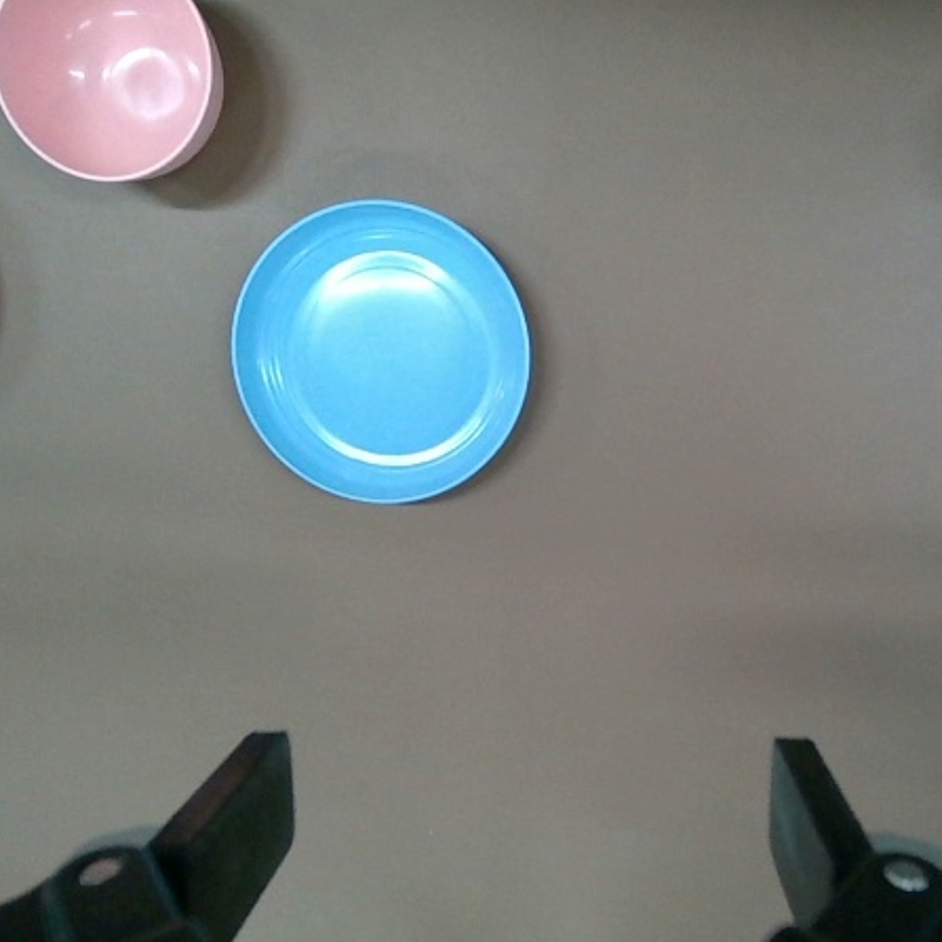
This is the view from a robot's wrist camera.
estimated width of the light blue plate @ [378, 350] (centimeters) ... 20.0
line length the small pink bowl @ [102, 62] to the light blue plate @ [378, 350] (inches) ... 10.0
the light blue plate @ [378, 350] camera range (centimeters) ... 54.9
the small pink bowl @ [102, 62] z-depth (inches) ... 20.5
